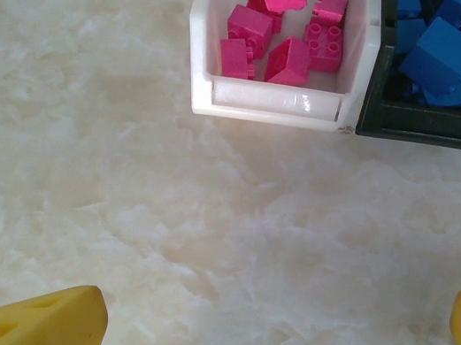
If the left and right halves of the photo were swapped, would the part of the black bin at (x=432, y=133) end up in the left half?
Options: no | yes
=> yes
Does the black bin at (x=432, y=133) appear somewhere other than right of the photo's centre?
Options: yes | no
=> no
